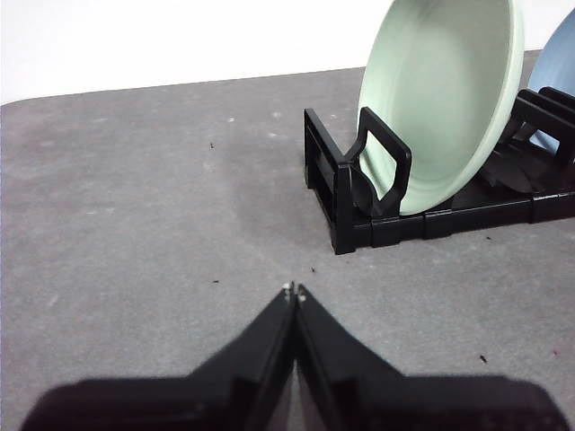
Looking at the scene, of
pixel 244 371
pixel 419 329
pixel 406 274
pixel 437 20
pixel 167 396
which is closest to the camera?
pixel 167 396

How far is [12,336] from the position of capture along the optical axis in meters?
0.270

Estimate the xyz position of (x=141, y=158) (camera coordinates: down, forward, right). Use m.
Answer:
(-0.068, 0.483, -0.181)

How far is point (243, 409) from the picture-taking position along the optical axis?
63 mm

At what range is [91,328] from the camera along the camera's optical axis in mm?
272

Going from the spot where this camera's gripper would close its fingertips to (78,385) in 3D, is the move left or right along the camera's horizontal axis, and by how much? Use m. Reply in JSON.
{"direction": "left", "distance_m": 0.030}

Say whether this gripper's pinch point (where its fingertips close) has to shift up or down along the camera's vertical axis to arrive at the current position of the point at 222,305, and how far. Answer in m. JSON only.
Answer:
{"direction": "down", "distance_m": 0.036}

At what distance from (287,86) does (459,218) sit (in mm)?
438

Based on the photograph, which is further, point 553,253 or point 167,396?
point 553,253

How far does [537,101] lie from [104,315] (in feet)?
1.336

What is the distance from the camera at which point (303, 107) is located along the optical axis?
0.602m

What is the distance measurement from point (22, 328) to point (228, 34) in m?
0.573

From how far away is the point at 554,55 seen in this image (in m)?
0.435

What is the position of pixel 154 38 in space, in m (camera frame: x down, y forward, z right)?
(-0.294, 0.677, -0.230)

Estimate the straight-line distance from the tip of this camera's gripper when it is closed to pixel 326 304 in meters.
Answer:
0.153

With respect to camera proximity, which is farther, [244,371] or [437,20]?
[437,20]

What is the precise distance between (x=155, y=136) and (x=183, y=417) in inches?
20.83

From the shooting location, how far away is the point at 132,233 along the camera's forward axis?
0.358 meters

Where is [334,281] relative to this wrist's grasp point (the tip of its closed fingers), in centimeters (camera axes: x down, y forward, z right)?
(2.1, 16.7, 2.9)

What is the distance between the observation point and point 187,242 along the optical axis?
1.129 feet

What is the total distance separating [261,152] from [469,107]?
9.99 inches

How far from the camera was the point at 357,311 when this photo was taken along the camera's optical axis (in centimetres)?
27.5

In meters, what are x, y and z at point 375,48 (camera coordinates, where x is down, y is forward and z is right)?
(-0.164, 0.398, 0.079)

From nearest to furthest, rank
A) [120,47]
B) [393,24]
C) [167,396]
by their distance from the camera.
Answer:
[167,396] < [393,24] < [120,47]

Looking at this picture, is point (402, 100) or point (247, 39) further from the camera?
point (247, 39)

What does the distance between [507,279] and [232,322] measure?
0.641 ft

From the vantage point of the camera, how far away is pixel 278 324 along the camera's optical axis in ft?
0.332
